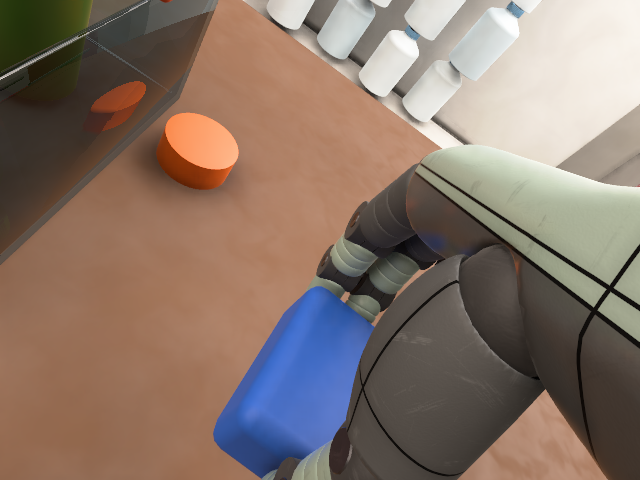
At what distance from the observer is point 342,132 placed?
0.49m

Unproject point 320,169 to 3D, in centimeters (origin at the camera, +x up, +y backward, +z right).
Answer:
(6.9, -43.0, 0.0)

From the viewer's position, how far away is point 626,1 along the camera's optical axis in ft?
7.20

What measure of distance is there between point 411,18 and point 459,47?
282 millimetres

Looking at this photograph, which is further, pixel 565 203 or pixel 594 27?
pixel 594 27

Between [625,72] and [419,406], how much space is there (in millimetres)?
2988

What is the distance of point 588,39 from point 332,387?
110.92 inches

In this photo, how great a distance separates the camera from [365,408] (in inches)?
4.04

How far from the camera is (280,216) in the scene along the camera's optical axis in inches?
14.31

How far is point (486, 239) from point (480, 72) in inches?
95.72

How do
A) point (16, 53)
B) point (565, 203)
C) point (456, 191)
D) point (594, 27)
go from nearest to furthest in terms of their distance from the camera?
point (565, 203) < point (456, 191) < point (16, 53) < point (594, 27)

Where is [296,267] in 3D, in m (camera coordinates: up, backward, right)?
(-0.021, -0.341, -0.018)

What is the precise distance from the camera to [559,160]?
2.82 meters

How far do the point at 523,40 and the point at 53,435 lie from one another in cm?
279.5

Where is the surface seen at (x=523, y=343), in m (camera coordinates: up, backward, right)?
(-0.020, -0.083, 0.038)

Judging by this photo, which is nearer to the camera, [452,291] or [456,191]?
[452,291]

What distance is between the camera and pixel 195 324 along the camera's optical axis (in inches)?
10.67

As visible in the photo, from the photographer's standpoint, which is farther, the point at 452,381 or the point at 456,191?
the point at 456,191

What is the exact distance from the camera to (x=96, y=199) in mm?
283

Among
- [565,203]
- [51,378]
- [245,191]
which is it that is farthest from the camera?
[245,191]

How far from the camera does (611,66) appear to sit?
94.38 inches

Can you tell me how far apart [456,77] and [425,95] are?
18.1cm

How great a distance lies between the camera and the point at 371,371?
101mm
